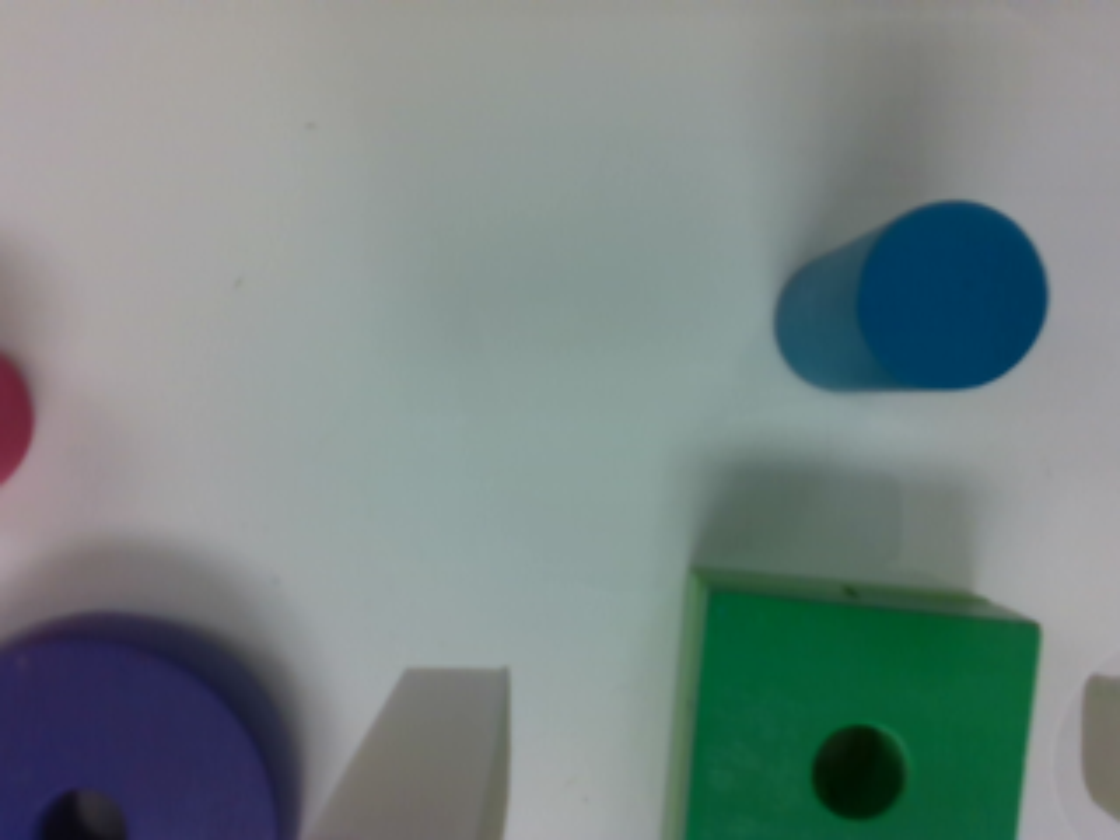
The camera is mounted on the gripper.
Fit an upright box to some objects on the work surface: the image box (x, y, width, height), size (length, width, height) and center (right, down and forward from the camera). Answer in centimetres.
blue cylinder: [774, 203, 272, 189]; [2.8, 2.7, 6.0]; [5.7, -1.9, 19.1] cm

